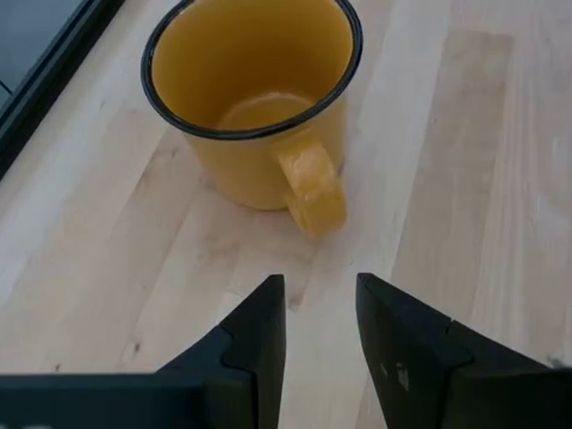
Query: what is distance of the mug at (254, 97) to the camera
Result: Around 11.2in.
Query: what is distance of the surface at (549, 364) to the camera
Result: Around 8.0in.
Query: what is distance of the surface at (42, 32) to the camera
Result: Around 70.6in.
Query: what is distance of the surface at (197, 171) to the camera
Result: Around 11.1in.
Query: what is distance of the surface at (55, 62) to the camera
Result: Around 13.0in.
Query: what is distance of the surface at (24, 314) to the camera
Result: Around 9.9in.
Query: Is the surface at (426, 241) further back in the scene than the surface at (254, 296)?
Result: Yes.
